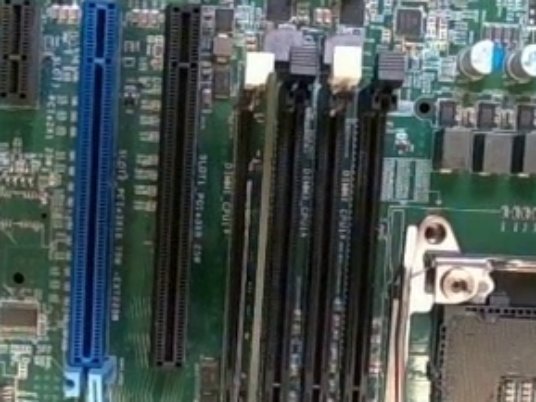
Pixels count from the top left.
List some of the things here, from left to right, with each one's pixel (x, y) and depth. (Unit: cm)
1. white plastic connector: [258, 65], 16.6 cm
2. white plastic connector: [347, 60], 16.7 cm

